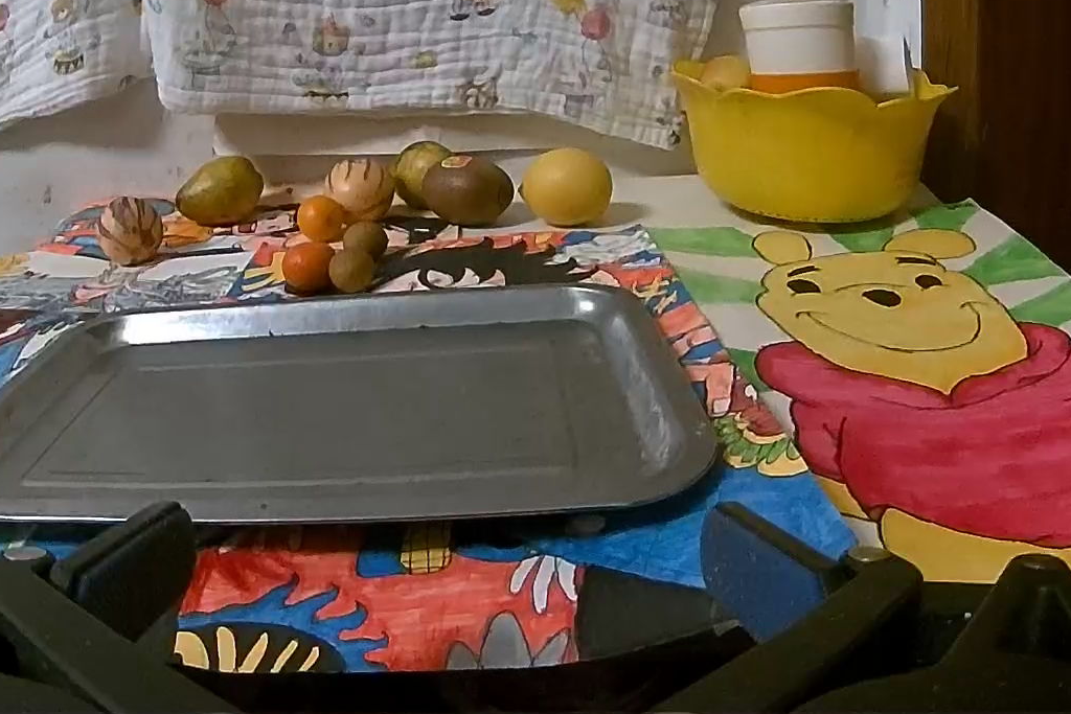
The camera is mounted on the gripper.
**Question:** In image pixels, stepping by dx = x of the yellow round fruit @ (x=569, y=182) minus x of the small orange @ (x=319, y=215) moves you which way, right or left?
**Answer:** Right

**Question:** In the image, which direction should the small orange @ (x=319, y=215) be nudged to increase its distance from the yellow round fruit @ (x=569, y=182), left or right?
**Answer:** Left

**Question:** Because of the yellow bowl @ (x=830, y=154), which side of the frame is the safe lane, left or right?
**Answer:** Left

